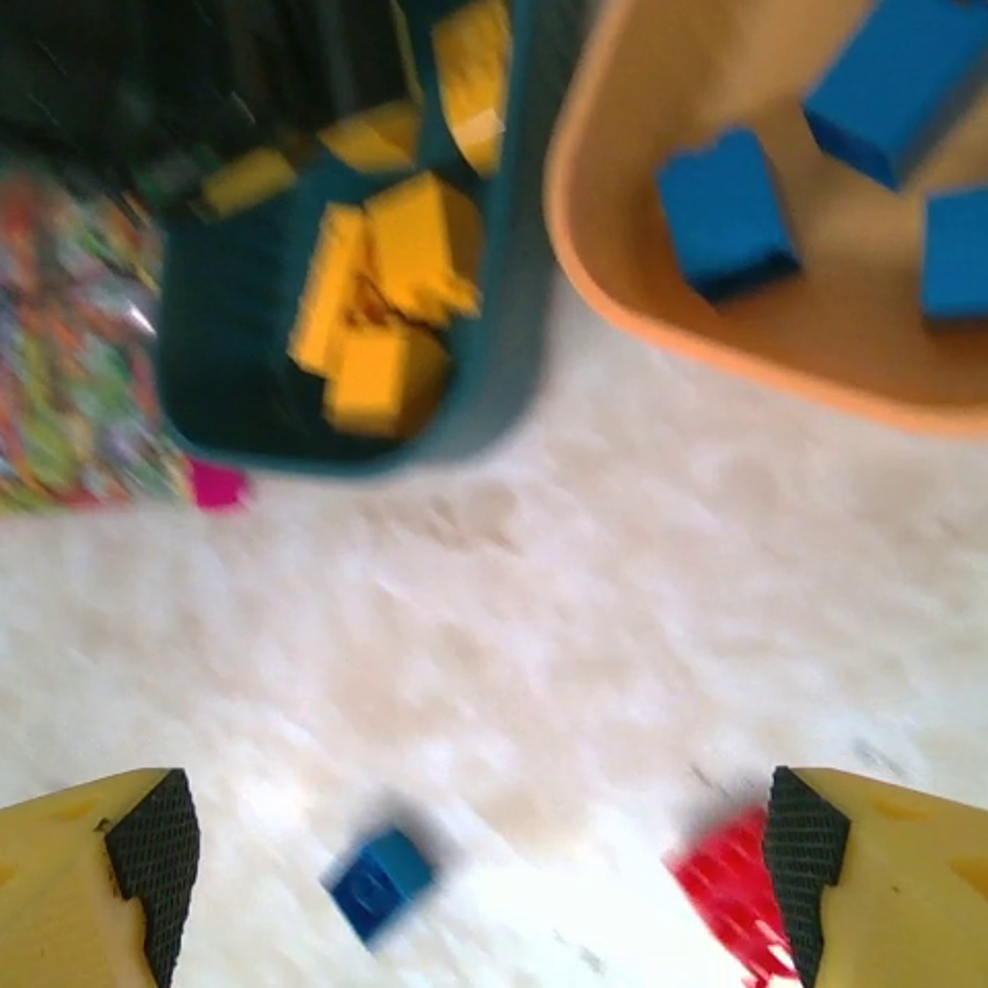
- I'd like to know the vertical offset, gripper frame, from my fingers' line to the blue brick near [379, 879]. (Unit: cm)
- Down by 19.6 centimetres.
- I'd like to know the vertical offset, gripper frame, from my fingers' line to the orange tub near [807, 383]. (Unit: cm)
- Up by 1.3 centimetres.
- I'd like to know the vertical offset, gripper frame, from my fingers' line to the red brick near [735, 906]. (Unit: cm)
- Down by 14.5 centimetres.
- distance left right from fingers to the red brick near [735, 906], in cm?
- Right by 7.8 centimetres.
